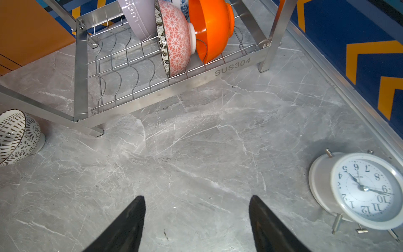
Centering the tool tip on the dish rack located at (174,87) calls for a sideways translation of 4.1 cm to the left.
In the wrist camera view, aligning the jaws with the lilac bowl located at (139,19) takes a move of 11.5 cm to the left and 13.3 cm up.
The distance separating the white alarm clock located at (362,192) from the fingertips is 22.3 cm.
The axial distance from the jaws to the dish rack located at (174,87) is 18.2 cm.
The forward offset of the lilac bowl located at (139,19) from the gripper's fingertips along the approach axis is 26.7 cm.
